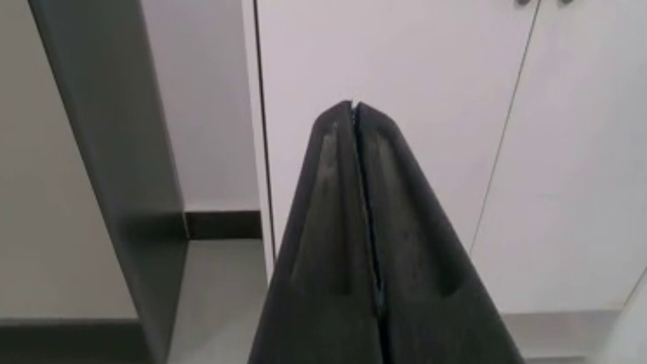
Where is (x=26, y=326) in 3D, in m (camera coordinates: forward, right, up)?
(0.699, -0.364, -0.177)

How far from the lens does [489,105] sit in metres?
0.51

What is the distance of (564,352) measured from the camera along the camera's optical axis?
0.80 m

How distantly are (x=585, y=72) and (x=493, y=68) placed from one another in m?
0.08

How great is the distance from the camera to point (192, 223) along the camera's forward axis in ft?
3.06

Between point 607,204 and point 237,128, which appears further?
point 237,128

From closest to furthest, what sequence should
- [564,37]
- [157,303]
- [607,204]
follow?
[564,37]
[607,204]
[157,303]

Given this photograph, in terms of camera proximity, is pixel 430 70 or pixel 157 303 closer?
pixel 430 70

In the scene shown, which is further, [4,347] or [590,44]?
[4,347]

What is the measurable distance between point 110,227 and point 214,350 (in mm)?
299

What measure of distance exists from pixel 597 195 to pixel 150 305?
20.84 inches

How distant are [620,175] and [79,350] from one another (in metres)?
0.68

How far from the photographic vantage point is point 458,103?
502 millimetres

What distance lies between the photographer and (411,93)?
0.49 metres

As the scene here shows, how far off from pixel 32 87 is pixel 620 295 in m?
0.69

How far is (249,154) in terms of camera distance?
0.84 metres

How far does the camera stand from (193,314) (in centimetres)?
85.3

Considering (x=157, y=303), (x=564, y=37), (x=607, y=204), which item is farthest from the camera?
(x=157, y=303)

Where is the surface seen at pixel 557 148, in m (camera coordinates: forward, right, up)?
(0.542, 0.219, 0.031)

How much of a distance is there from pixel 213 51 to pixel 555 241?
1.527 ft

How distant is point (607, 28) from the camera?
0.46m

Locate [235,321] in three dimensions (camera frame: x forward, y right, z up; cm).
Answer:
(84.8, -13.0, -20.3)

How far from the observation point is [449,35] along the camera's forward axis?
455 mm
